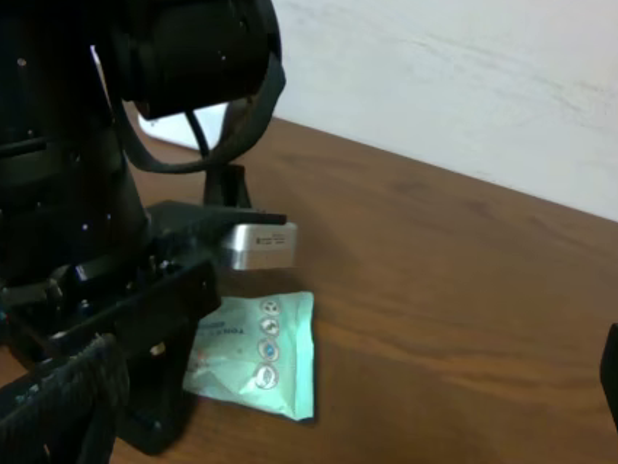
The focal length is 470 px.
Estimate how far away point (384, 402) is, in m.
0.292
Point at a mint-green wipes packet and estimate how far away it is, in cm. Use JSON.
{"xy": [252, 354], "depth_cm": 26.1}
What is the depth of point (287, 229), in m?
0.254
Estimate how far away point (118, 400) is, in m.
0.090
